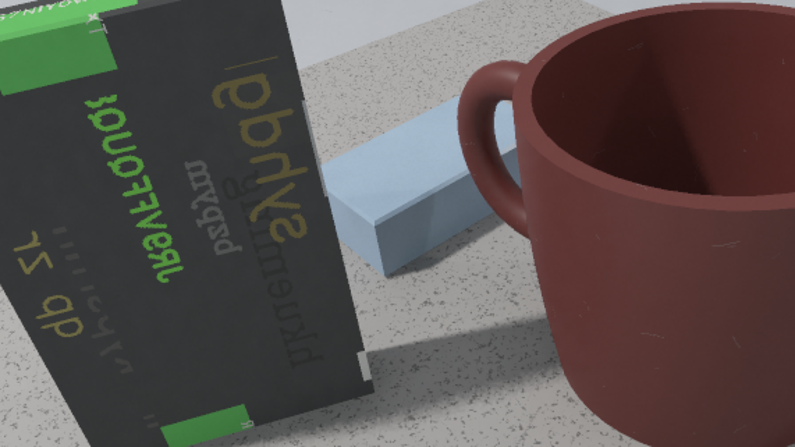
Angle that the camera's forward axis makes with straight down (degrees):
53
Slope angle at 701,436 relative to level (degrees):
81
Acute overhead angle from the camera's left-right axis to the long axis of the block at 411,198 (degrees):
36
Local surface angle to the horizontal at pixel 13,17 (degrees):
0
